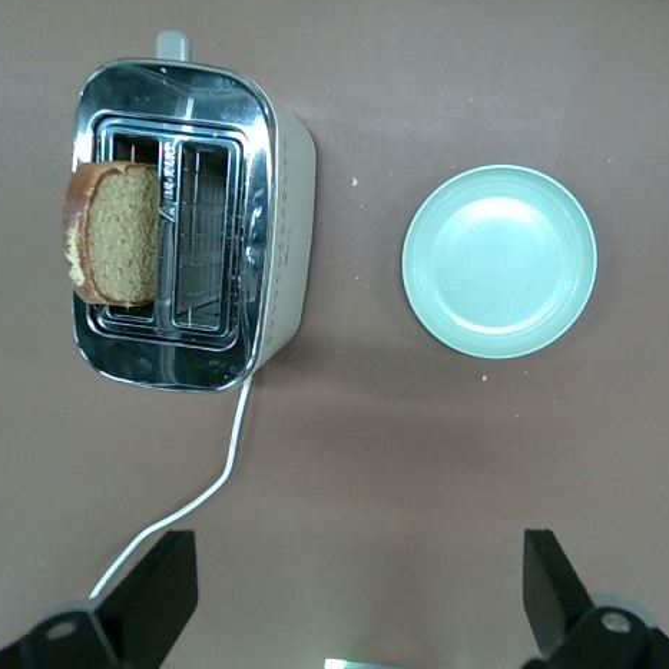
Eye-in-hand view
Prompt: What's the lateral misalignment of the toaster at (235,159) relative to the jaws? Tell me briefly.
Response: Best guess: 10.8 centimeters to the left.

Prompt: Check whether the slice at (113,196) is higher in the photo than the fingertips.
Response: Yes.

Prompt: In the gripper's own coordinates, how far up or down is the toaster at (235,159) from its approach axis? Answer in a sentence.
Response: The TCP, moving up or down in the gripper's own frame to center on the toaster at (235,159), needs to go 16.6 centimeters up.

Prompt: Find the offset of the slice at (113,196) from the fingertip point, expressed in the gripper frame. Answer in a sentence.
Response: It's 19.0 centimeters to the left, 13.7 centimeters up and 23.7 centimeters forward.

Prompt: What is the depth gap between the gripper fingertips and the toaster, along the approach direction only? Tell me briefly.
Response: 25.5 centimeters in the pointing direction.

